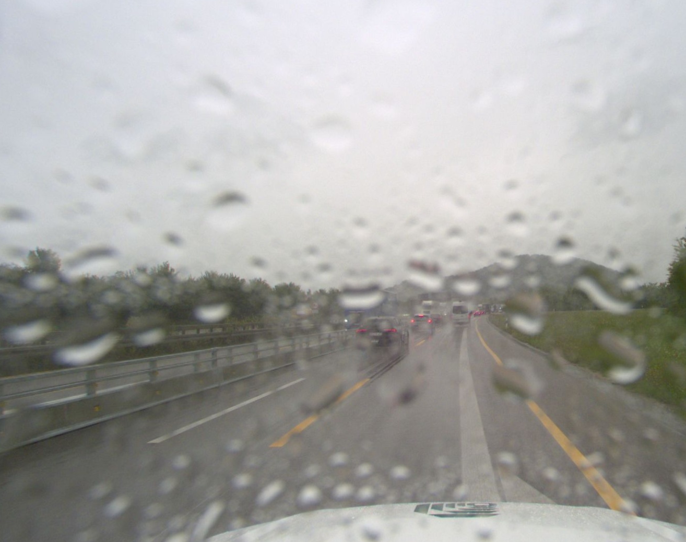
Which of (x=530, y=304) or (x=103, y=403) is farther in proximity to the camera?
(x=530, y=304)

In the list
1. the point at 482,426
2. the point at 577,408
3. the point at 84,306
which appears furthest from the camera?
the point at 84,306

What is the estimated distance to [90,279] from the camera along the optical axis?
62.5m

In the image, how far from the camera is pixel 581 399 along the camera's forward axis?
7744 mm

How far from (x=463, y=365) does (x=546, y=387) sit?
15.9ft

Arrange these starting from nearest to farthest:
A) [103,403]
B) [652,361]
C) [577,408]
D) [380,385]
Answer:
[577,408]
[103,403]
[652,361]
[380,385]

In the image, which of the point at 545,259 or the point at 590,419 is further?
the point at 545,259

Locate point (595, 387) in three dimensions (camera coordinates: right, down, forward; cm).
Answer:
(492, 223, 893)

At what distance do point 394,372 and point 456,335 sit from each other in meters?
31.5

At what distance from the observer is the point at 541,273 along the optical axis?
44.6 m

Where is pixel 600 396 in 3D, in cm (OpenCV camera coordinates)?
(453, 216, 804)

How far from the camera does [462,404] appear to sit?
786cm

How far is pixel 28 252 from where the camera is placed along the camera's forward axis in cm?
5670

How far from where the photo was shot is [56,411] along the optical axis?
25.8 feet

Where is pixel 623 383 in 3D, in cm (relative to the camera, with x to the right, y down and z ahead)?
(606, 237, 981)

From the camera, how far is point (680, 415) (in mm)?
6507

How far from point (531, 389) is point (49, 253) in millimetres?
57148

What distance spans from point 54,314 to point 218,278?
30.0 metres

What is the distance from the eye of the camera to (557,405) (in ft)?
24.3

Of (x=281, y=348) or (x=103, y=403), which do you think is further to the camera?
(x=281, y=348)

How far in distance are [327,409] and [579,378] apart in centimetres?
577

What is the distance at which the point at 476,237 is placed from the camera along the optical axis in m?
46.4

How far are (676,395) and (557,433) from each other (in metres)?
3.46
